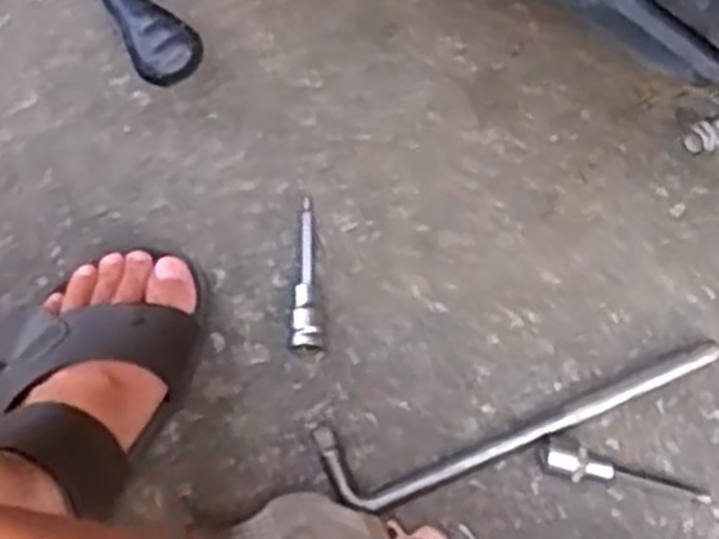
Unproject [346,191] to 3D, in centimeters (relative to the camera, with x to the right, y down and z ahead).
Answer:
(-0.9, -5.0, 63.2)

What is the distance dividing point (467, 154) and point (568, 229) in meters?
0.080

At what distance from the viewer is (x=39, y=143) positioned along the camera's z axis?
65.6cm

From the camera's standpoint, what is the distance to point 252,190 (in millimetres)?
638

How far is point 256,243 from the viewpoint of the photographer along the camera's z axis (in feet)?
2.055

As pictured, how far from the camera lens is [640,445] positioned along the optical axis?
57.2 centimetres

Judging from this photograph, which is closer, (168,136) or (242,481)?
(242,481)

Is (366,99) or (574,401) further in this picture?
(366,99)

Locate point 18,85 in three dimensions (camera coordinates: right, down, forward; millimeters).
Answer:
(-232, -126, 677)

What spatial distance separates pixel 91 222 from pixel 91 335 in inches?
4.01

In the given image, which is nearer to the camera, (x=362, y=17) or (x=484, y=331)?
(x=484, y=331)

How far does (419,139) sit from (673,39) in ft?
0.915

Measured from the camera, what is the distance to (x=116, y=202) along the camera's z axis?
63.9 cm

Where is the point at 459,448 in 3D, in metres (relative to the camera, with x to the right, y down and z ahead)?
(0.059, 0.106, 0.577)

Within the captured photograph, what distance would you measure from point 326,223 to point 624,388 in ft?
0.688

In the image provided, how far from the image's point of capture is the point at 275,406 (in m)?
0.595

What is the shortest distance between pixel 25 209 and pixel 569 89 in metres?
0.365

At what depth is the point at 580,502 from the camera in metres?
0.565

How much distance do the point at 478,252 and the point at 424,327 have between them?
5.9 cm

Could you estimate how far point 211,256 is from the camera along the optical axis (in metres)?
0.629

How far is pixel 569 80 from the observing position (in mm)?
648
